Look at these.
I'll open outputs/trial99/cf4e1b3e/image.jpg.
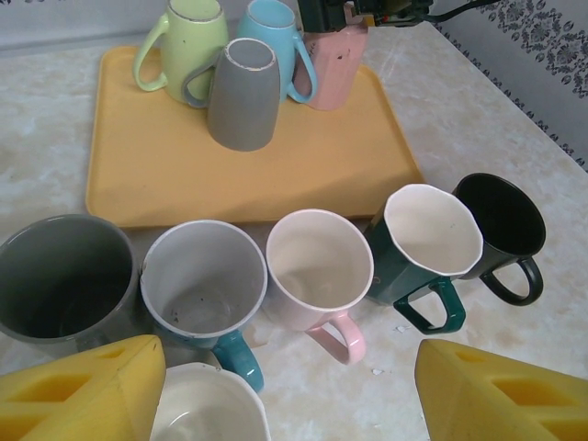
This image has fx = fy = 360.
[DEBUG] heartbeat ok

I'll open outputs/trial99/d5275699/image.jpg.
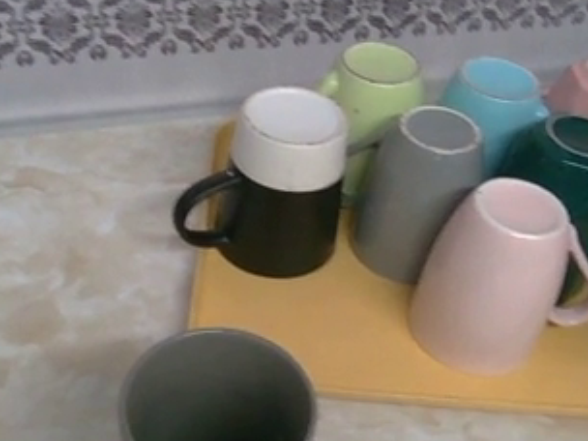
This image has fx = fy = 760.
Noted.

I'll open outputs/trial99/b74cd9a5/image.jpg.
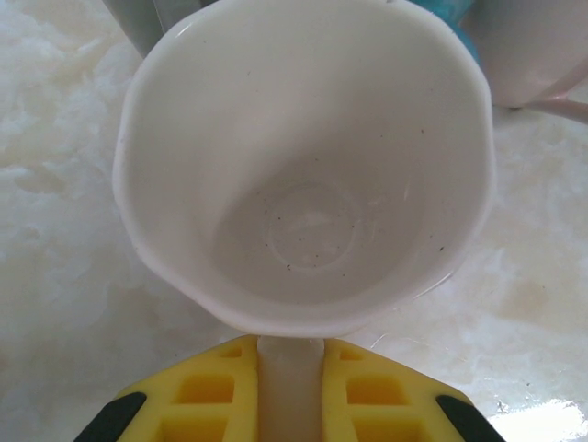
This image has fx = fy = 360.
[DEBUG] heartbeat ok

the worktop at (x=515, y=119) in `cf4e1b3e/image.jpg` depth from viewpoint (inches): 22.9
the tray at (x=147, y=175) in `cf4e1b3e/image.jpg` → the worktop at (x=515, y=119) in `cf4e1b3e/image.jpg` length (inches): 22.4
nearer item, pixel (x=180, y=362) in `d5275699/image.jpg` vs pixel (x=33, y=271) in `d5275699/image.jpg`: pixel (x=180, y=362) in `d5275699/image.jpg`
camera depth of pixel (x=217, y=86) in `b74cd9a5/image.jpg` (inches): 3.9
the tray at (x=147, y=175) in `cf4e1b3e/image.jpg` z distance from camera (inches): 15.0
